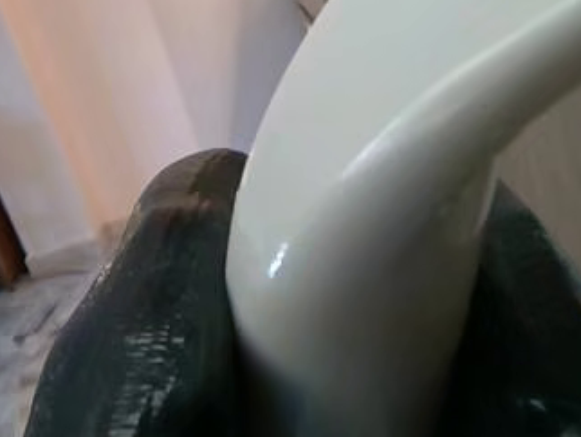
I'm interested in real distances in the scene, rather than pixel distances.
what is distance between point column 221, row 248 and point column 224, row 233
It's about 0.2 centimeters.
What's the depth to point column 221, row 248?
About 6.8 centimeters.
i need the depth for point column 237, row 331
About 6.3 centimeters from the camera.
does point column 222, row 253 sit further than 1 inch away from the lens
Yes.
